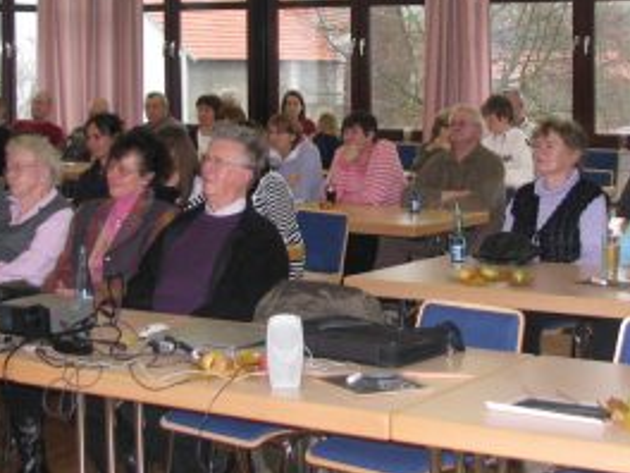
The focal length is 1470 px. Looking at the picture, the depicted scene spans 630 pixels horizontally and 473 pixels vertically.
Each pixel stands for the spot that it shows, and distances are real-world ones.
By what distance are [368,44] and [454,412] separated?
9914 mm

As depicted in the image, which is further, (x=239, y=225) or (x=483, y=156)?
(x=483, y=156)

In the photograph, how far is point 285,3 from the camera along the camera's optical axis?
44.7 ft

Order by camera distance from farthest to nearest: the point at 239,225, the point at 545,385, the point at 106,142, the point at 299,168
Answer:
the point at 299,168 > the point at 106,142 > the point at 239,225 > the point at 545,385

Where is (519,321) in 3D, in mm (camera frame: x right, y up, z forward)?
(594, -246, 4284)

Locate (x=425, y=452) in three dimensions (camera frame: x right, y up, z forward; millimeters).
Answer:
(300, -581, 3989)

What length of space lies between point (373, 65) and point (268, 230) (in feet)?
27.0

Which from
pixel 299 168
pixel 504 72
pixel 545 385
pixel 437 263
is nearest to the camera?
pixel 545 385

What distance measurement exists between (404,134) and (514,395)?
9410 millimetres

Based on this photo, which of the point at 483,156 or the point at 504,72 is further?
the point at 504,72

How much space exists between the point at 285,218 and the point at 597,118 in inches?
255

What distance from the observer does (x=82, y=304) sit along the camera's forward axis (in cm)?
455

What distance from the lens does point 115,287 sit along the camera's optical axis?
15.1 feet

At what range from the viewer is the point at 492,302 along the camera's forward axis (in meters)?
5.18

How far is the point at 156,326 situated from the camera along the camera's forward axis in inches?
178

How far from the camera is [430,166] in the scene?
8608 millimetres

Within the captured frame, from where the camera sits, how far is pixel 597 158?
38.0 feet

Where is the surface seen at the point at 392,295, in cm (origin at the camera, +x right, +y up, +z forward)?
(29, -21, 544)

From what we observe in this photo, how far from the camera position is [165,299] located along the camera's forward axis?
5056 mm

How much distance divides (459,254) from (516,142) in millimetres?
4437

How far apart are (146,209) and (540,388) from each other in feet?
7.20

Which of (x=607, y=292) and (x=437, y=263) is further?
(x=437, y=263)

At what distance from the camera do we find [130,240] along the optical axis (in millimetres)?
5357
